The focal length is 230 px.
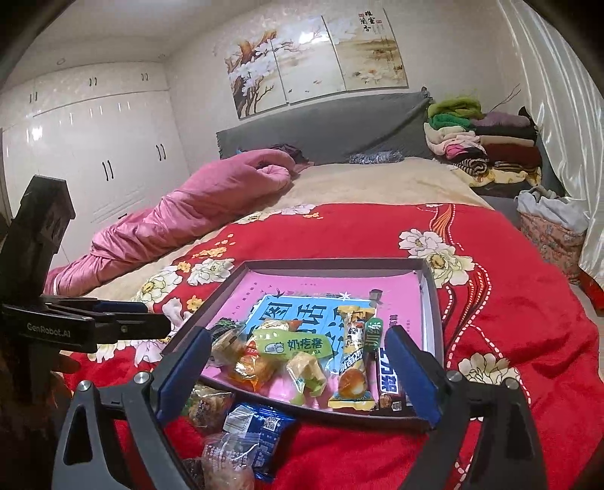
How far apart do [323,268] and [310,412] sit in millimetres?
237

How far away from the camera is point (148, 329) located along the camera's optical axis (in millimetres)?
134

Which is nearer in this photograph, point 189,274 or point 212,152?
point 189,274

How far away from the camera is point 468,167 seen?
109.1 cm

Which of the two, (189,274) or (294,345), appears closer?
(294,345)

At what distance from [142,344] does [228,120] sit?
8.813ft

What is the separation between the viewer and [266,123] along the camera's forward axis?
2030 mm

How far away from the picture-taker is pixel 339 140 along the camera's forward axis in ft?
6.004

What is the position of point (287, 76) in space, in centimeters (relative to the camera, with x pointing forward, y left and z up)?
(179.5, 12.7, 192.1)

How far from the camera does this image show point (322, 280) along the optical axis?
0.355 meters

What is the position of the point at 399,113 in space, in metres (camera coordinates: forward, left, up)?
(1.547, -0.863, 1.292)

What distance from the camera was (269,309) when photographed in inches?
12.91

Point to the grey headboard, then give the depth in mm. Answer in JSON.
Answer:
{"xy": [321, 128], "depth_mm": 1854}

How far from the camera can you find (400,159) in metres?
1.492

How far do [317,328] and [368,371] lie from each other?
88 mm

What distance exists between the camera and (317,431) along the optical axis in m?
0.157

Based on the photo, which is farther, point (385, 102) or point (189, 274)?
point (385, 102)

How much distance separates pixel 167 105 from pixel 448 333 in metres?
3.562
